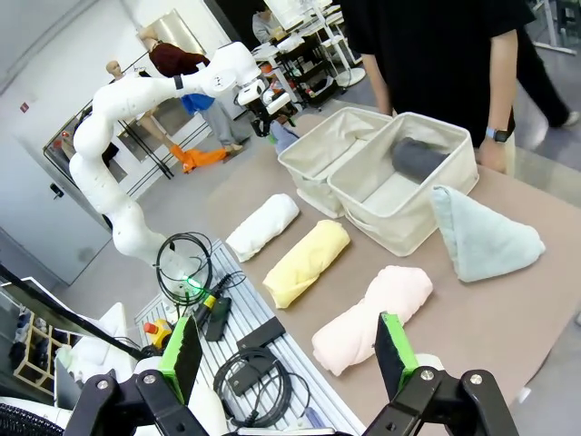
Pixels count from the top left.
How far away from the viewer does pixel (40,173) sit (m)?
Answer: 3.22
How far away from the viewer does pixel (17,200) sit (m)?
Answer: 3.16
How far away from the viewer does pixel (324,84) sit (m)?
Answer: 3.26
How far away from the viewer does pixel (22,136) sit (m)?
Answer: 3.11
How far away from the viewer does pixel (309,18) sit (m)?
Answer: 3.01
